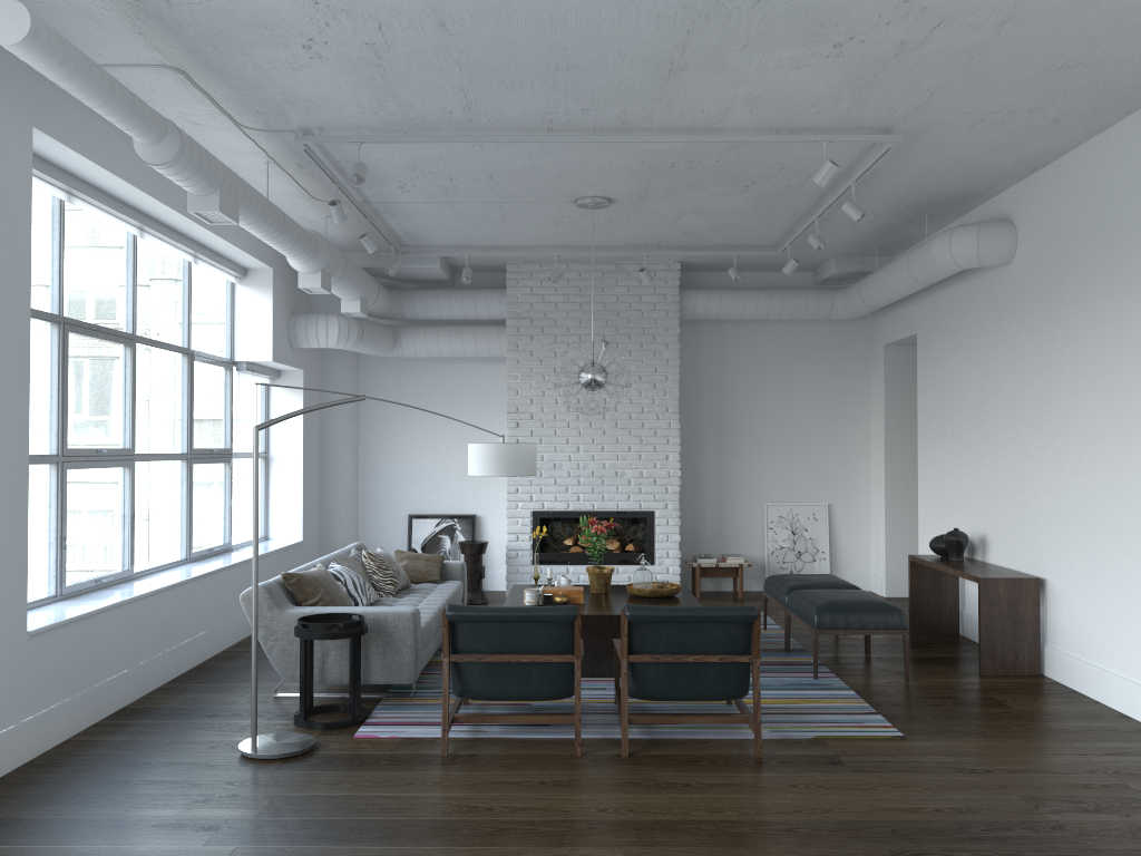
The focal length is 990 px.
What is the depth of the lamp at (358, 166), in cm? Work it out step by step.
Opposite edges: (361, 144), (351, 183)
Physical size ≈ 22.6 cm
Size in pixels = sqrt((361 - 351)^2 + (183 - 144)^2) = 40 px
Depth = focal length * physical size / size in pixels = 990 * 22.6 / 40 = 559.4 cm
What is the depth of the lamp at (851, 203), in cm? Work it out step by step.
Opposite edges: (850, 185), (861, 219)
Physical size ≈ 23.3 cm
Size in pixels = sqrt((861 - 850)^2 + (219 - 185)^2) = 36 px
Depth = focal length * physical size / size in pixels = 990 * 23.3 / 36 = 640.8 cm
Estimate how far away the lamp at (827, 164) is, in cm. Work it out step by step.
Opposite edges: (827, 142), (814, 182)
Physical size ≈ 23.5 cm
Size in pixels = sqrt((827 - 814)^2 + (182 - 142)^2) = 42 px
Depth = focal length * physical size / size in pixels = 990 * 23.5 / 42 = 553.9 cm
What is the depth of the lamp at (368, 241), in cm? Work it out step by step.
Opposite edges: (363, 231), (375, 251)
Physical size ≈ 17.9 cm
Size in pixels = sqrt((375 - 363)^2 + (251 - 231)^2) = 23 px
Depth = focal length * physical size / size in pixels = 990 * 17.9 / 23 = 770.5 cm
